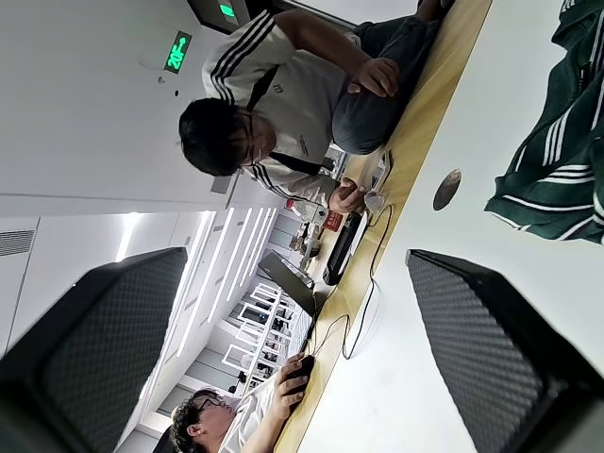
[request] What's the distance between the spot at pixel (472, 299) and the spot at pixel (391, 340) (centimeters)?
[reply] 28.3
[request] Determine the distance from the spot at pixel (470, 406) to the spot at pixel (424, 132). In centimeters, please.
[reply] 53.0
[request] How much more distant from the viewpoint is the spot at pixel (318, 414) than the spot at pixel (536, 255) (centimeters)?
[reply] 28.9
[request] Find the distance between the spot at pixel (536, 255) and the spot at pixel (318, 414). In centimeters, please.
[reply] 41.6
